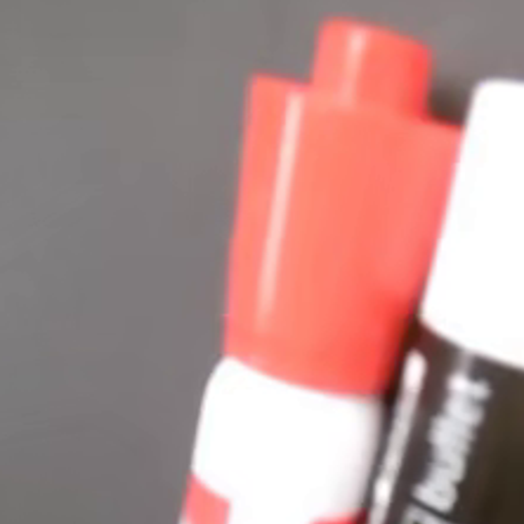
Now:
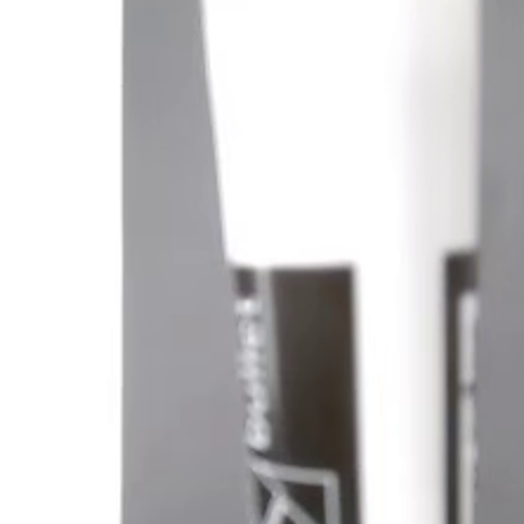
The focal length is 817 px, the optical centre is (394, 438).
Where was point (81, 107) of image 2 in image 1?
out of view
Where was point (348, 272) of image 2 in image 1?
moved
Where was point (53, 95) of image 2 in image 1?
out of view
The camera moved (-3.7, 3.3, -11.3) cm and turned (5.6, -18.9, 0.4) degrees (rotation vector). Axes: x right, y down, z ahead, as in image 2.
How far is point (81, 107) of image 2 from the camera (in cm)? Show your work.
Same point in image 1: out of view, so can't triangulate
Depth by eye ≈ 31.1 cm
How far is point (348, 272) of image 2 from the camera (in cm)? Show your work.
Same point in image 1: it moved, so can't triangulate
Depth by eye ≈ 6.2 cm
